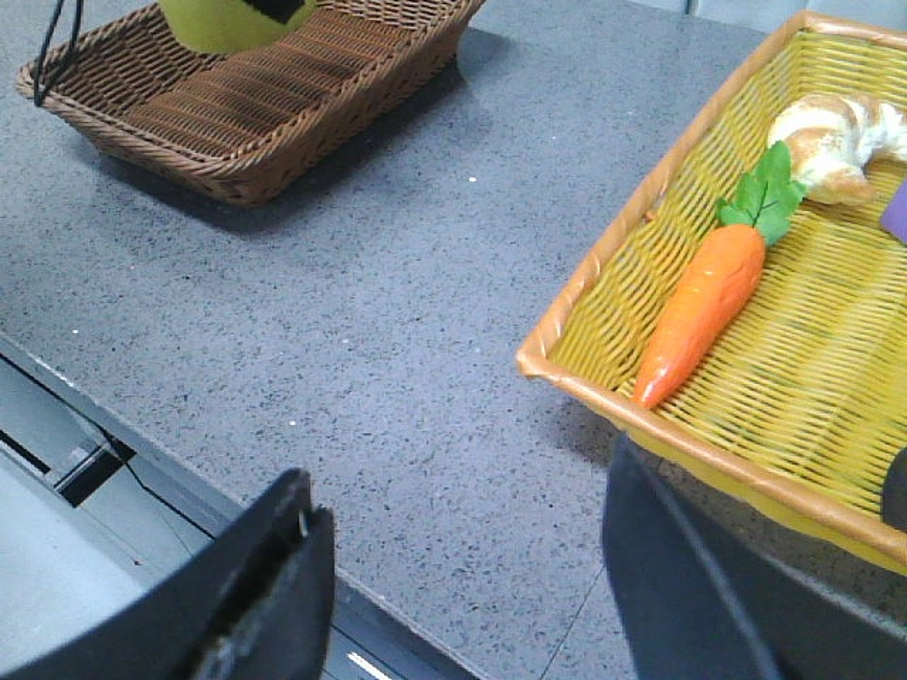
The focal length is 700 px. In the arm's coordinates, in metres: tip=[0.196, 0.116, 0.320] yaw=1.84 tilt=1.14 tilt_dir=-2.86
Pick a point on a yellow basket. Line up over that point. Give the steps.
Yellow basket: at (788, 418)
Going straight down, the gripper lands: below the picture
Offset right in the picture ≈ 0.162 m
Offset up in the picture ≈ 0.162 m
Picture right, in the arm's axes = (cos(yaw), sin(yaw)) = (cos(1.84), sin(1.84)) = (-0.266, 0.964)
Picture up, in the arm's axes = (-sin(yaw), cos(yaw)) = (-0.964, -0.266)
Move = offset right × picture right + offset up × picture up = 0.162 × (-0.266, 0.964) + 0.162 × (-0.964, -0.266) = (-0.199, 0.113) m
Goal = tip + move = (0.196, 0.116) + (-0.199, 0.113) = (-0.003, 0.229) m
Length of the move = √((-0.199)² + 0.113²) = 0.229 m
Lined up to begin with (within 0.02 m)? 0.229 ≥ 0.02, so no
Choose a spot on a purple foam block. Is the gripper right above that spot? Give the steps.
Purple foam block: at (893, 220)
Going straight down, the gripper lands: below the picture
Offset right in the picture ≈ 0.265 m
Offset up in the picture ≈ 0.296 m
Picture right, in the arm's axes = (cos(yaw), sin(yaw)) = (cos(1.84), sin(1.84)) = (-0.266, 0.964)
Picture up, in the arm's axes = (-sin(yaw), cos(yaw)) = (-0.964, -0.266)
Move = offset right × picture right + offset up × picture up = 0.265 × (-0.266, 0.964) + 0.296 × (-0.964, -0.266) = (-0.356, 0.177) m
Goal = tip + move = (0.196, 0.116) + (-0.356, 0.177) = (-0.160, 0.293) m
Length of the move = √((-0.356)² + 0.177²) = 0.398 m
Lined up (within 0.02 m)? 0.398 ≥ 0.02, so no
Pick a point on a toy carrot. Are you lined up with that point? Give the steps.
Toy carrot: at (719, 279)
Going straight down, the gripper lands: below the picture
Offset right in the picture ≈ 0.137 m
Offset up in the picture ≈ 0.230 m
Picture right, in the arm's axes = (cos(yaw), sin(yaw)) = (cos(1.84), sin(1.84)) = (-0.266, 0.964)
Picture up, in the arm's axes = (-sin(yaw), cos(yaw)) = (-0.964, -0.266)
Move = offset right × picture right + offset up × picture up = 0.137 × (-0.266, 0.964) + 0.230 × (-0.964, -0.266) = (-0.258, 0.071) m
Goal = tip + move = (0.196, 0.116) + (-0.258, 0.071) = (-0.062, 0.187) m
Length of the move = √((-0.258)² + 0.071²) = 0.268 m
Lined up (within 0.02 m)? 0.268 ≥ 0.02, so no
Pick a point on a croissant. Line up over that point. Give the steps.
Croissant: at (832, 133)
Going straight down, the gripper lands: below the picture
Offset right in the picture ≈ 0.231 m
Offset up in the picture ≈ 0.336 m
Picture right, in the arm's axes = (cos(yaw), sin(yaw)) = (cos(1.84), sin(1.84)) = (-0.266, 0.964)
Picture up, in the arm's axes = (-sin(yaw), cos(yaw)) = (-0.964, -0.266)
Move = offset right × picture right + offset up × picture up = 0.231 × (-0.266, 0.964) + 0.336 × (-0.964, -0.266) = (-0.385, 0.133) m
Goal = tip + move = (0.196, 0.116) + (-0.385, 0.133) = (-0.189, 0.249) m
Length of the move = √((-0.385)² + 0.133²) = 0.407 m
Lined up to begin with (within 0.02 m)? 0.407 ≥ 0.02, so no
